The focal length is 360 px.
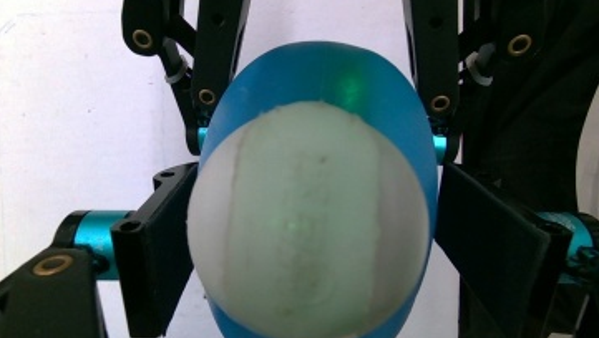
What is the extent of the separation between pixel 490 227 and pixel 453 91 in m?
0.046

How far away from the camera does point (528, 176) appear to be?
36.5cm

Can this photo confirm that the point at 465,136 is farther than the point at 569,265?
Yes

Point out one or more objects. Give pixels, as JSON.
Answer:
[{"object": "cap", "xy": [311, 229]}, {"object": "bottle", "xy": [402, 105]}]

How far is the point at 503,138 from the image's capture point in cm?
36.9

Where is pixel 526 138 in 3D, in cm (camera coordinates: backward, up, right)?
(-36.2, 3.0, 22.5)

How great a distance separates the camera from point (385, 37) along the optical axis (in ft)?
1.192

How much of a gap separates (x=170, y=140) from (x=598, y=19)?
0.415 m

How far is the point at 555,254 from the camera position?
70mm

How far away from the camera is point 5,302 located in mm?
59

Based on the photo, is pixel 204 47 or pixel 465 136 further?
pixel 465 136

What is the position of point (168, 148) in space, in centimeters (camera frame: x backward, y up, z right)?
(-36.8, 2.1, -13.5)

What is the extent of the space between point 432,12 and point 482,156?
1.049 feet

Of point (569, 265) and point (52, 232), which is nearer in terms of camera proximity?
point (569, 265)

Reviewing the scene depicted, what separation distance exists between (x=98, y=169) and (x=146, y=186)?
5.4 cm

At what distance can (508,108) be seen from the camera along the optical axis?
364mm

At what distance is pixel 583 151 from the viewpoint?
336mm

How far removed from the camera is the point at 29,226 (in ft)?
1.220
